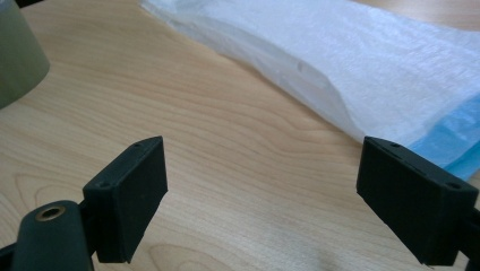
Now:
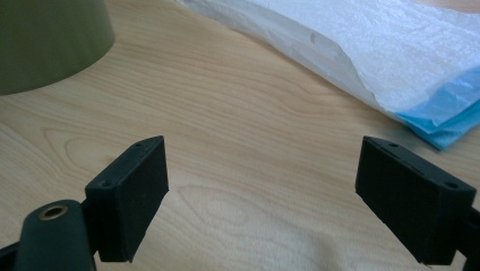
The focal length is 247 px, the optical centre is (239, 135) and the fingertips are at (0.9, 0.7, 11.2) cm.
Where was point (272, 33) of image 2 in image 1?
[259, 61]
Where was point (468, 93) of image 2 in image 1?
[469, 129]
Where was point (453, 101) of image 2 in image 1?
[453, 139]
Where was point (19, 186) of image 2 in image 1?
out of view
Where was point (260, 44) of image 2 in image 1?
[248, 71]
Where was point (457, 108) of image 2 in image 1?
[458, 150]
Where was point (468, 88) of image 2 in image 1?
[469, 123]
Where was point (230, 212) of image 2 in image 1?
out of view
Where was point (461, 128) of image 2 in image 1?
[464, 173]
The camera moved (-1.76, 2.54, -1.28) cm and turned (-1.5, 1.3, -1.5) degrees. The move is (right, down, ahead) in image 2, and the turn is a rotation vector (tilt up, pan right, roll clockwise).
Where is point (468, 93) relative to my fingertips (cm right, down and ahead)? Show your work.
Same point in image 1: (469, 129)
Lens distortion: small
With the camera's turn undone = (469, 129) rotated by (1.5, -1.3, 1.5) degrees = (459, 129)
Shift in y = 129 - 93 = 36 px
Pixels from centre = 129 - 135 = -6 px
Depth = (focal length · move down - pixels from centre · move ahead) / shift = (247 · 2.54 - (-6) · (-1.28)) / 36 = (627.38 - 7.68) / 36 = 619.7 / 36 = 17.2 cm
Right of the camera ≈ 16.1 cm
Down from the camera ≈ -3.0 cm
Offset = (right, down, depth) - fingertips = (16.1, -3.0, 17.2) - (0.9, 0.7, 11.2) = (15.2, -3.7, 6.0) cm
Between the fingers? no
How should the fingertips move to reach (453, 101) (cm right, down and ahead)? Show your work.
Same point in image 1: (453, 139)
Lens distortion: small
With the camera's turn undone = (453, 139) rotated by (1.5, -1.3, 1.5) degrees = (443, 138)
Shift in y = 138 - 101 = 37 px
Pixels from centre = 138 - 135 = 3 px
Depth = (focal length · move down - pixels from centre · move ahead) / shift = (247 · 2.54 - 3 · (-1.28)) / 37 = (627.38 - (-3.84)) / 37 = 631.22 / 37 = 17.1 cm
Right of the camera ≈ 15.0 cm
Down from the camera ≈ -2.4 cm
Offset = (right, down, depth) - fingertips = (15.0, -2.4, 17.1) - (0.9, 0.7, 11.2) = (14.1, -3.1, 5.9) cm
Between the fingers? no
